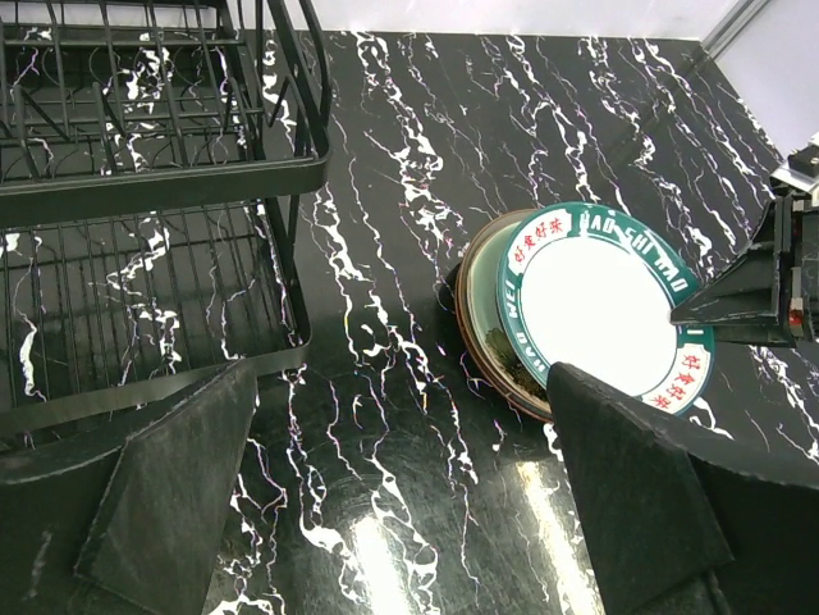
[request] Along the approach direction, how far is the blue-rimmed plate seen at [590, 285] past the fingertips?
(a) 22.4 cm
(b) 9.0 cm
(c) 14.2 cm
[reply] a
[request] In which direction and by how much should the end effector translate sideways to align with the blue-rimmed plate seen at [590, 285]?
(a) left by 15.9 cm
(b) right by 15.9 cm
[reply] b
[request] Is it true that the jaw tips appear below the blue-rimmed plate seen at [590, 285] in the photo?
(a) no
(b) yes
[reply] b
